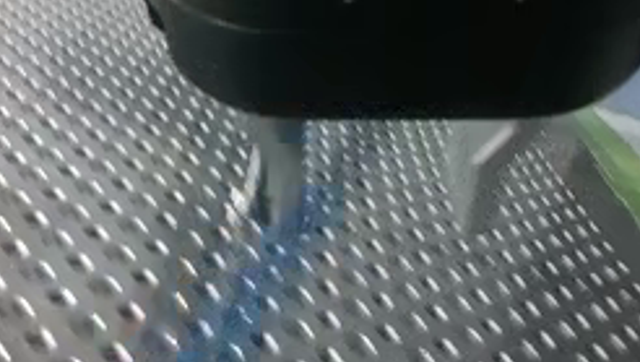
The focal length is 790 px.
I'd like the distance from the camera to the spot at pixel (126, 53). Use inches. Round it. 18
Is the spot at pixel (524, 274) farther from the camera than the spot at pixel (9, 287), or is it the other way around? spot at pixel (524, 274)
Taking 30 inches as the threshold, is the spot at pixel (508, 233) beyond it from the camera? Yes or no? No.
